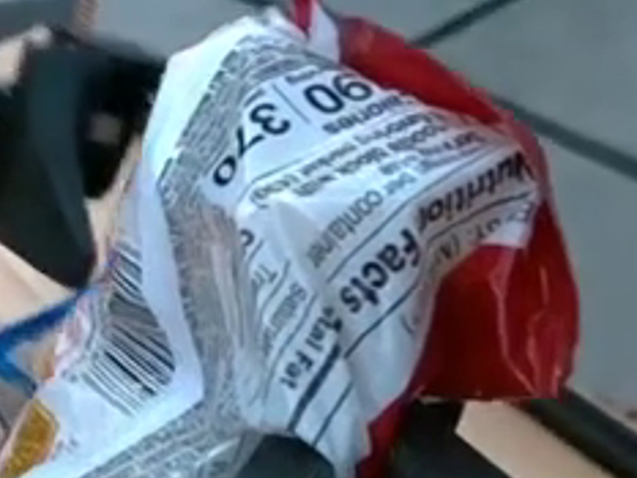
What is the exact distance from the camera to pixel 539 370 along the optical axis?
0.10m

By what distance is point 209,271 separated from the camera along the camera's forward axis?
107 mm

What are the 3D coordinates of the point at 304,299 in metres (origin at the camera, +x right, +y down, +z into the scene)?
(-0.002, 0.007, 0.098)

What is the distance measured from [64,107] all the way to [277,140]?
0.16 meters

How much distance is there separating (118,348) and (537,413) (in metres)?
0.41

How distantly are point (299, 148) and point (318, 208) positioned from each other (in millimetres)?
11

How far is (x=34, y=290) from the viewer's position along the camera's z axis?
617 millimetres

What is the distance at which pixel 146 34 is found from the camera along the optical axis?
108.27 inches

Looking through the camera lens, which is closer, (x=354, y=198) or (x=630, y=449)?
(x=354, y=198)

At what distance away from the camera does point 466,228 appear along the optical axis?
0.338ft

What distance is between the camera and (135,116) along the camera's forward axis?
0.30m

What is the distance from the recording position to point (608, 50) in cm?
240.7

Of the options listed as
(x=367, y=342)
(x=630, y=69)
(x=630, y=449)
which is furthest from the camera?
(x=630, y=69)

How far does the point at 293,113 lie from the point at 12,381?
363mm

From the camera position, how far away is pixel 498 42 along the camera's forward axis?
2.50m

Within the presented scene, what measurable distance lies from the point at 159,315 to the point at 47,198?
130 millimetres

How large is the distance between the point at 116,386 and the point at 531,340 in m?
0.05

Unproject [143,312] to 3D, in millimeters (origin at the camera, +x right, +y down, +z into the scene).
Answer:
(-23, 10, 117)

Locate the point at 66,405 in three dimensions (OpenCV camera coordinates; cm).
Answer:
(-3.5, 2.3, 12.2)

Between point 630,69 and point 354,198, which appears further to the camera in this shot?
point 630,69

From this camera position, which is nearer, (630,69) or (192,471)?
(192,471)

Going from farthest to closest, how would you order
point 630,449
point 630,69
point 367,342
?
point 630,69
point 630,449
point 367,342

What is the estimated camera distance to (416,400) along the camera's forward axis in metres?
0.10
